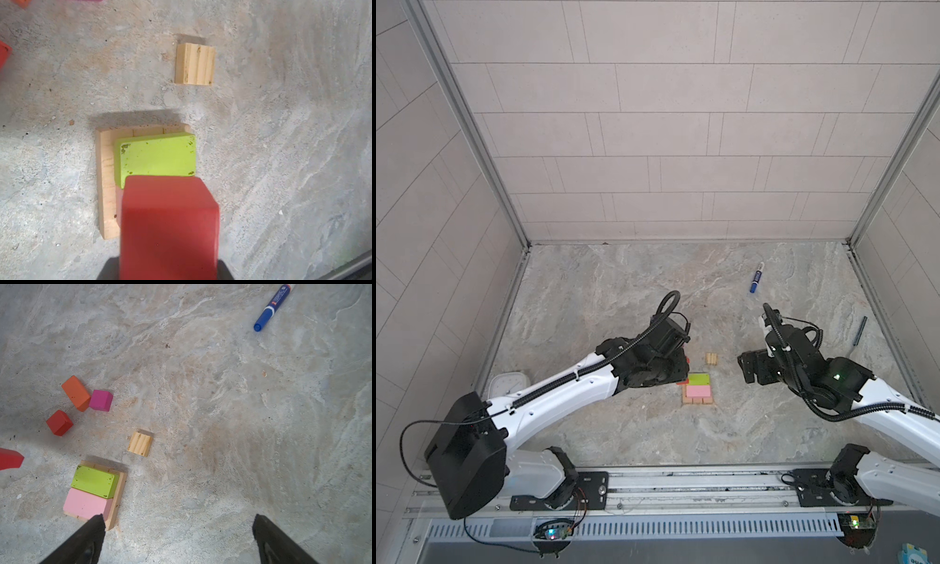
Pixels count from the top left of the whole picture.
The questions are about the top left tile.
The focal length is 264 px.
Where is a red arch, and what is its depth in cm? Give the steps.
Position in the image: (169, 227)
Opposite edges: (120, 257), (217, 260)
Apparent size = √((217 − 120)² + (260 − 257)²) = 97 px
Real size ≈ 2.9 cm
Distance from the camera = focal length × real size ÷ apparent size = 264 × 2.9 ÷ 97 = 7.9 cm
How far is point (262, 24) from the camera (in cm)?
26.1
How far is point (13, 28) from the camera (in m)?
0.167
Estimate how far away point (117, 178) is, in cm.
18.3
